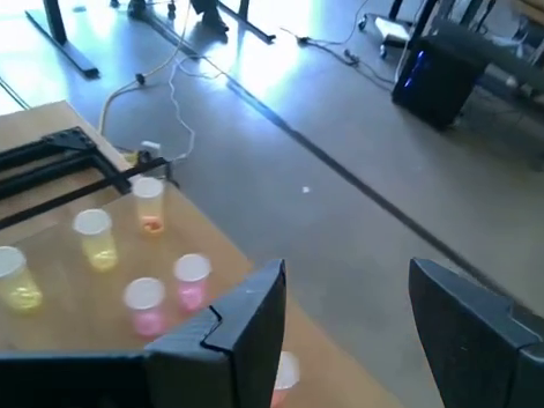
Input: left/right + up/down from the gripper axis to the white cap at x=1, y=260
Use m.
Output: 0.240 m left; 0.074 m down
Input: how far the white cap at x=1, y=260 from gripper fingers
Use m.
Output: 0.288 m
